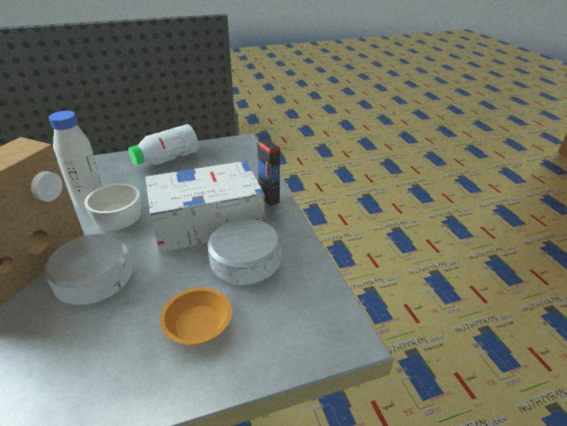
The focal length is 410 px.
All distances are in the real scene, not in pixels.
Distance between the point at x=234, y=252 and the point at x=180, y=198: 4.0 inches
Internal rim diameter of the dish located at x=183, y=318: 2.4 inches
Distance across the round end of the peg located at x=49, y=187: 1.3 inches
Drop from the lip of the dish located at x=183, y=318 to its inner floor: 0.6 inches
